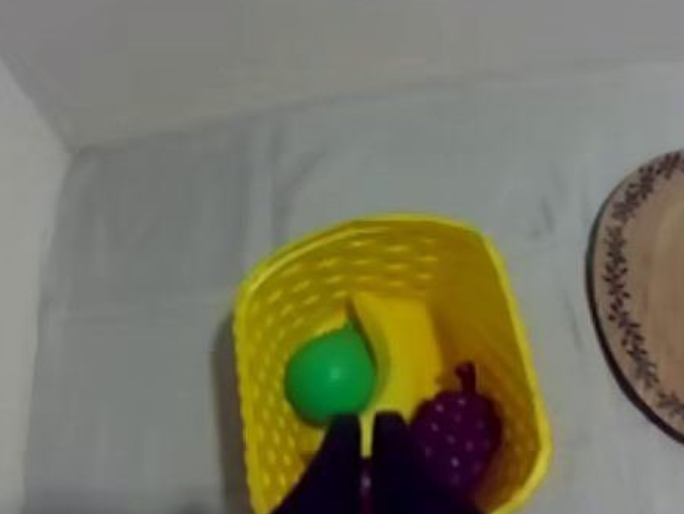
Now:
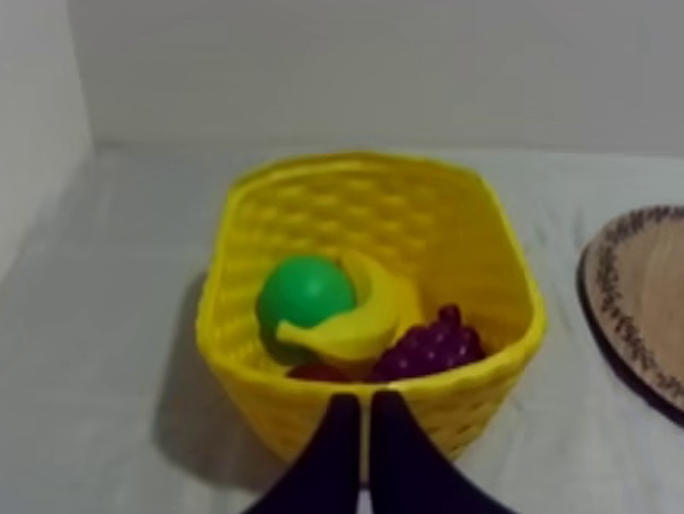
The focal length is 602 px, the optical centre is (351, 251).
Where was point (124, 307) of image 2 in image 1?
[160, 374]
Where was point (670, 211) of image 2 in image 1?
[681, 159]
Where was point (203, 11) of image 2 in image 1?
[141, 10]
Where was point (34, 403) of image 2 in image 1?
[116, 494]
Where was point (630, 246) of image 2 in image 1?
[639, 220]
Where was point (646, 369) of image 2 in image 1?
[648, 388]
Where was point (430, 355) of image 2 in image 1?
[451, 439]
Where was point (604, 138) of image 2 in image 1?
[608, 55]
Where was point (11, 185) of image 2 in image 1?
[8, 267]
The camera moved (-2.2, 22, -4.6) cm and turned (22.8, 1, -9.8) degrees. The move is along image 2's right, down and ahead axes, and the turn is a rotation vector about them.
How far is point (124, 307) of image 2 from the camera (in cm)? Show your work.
Same point in image 1: (160, 374)
Lens distortion: too large to triangulate
Estimated depth ≈ 47.7 cm
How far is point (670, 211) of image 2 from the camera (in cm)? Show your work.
Same point in image 1: (681, 159)
Lens distortion: too large to triangulate
Estimated depth ≈ 57.1 cm
